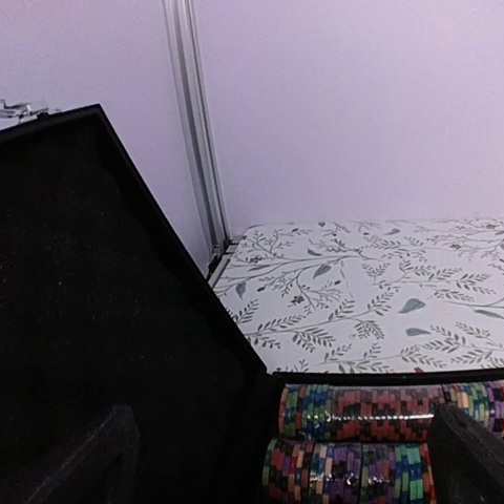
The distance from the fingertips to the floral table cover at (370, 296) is 28 cm.
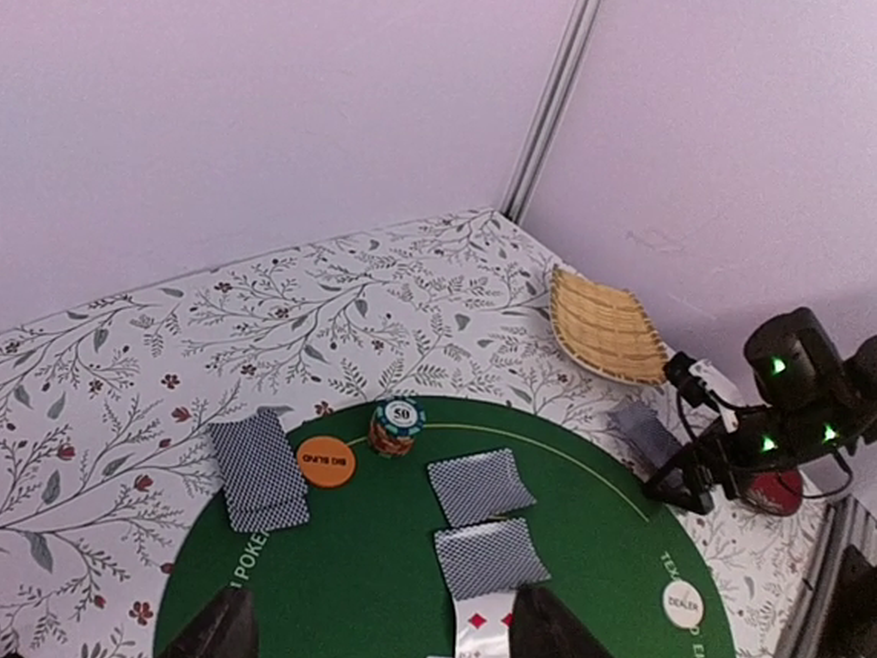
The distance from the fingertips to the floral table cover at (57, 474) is 37 cm.
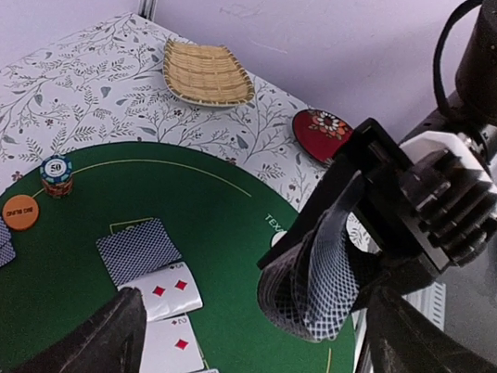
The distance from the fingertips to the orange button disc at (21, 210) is 35 cm.
